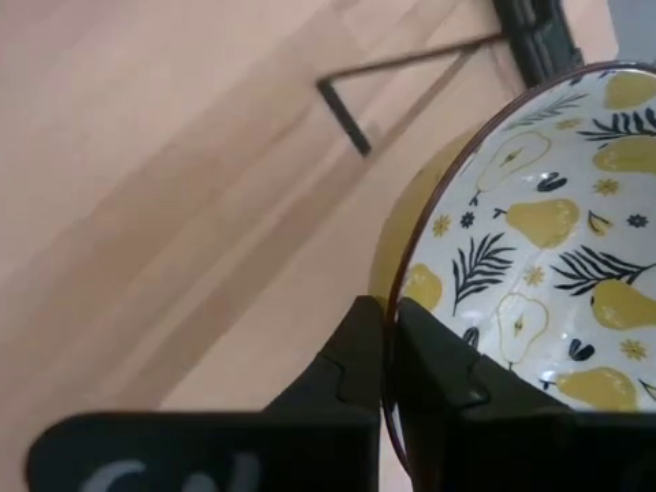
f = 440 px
Give the depth of point column 422, row 391 relative to the camera. I need it in centimetres.
About 6.9 centimeters.
Which has the larger distance to the camera, point column 116, row 356 or point column 305, row 242?
Point column 305, row 242 is deeper.
How much distance separates the camera from point column 462, row 267 in centimetres?
Estimated at 14.1 centimeters.
Please report the distance between the lens and point column 204, row 48. I need it in centimetres.
Approximately 28.8 centimeters.
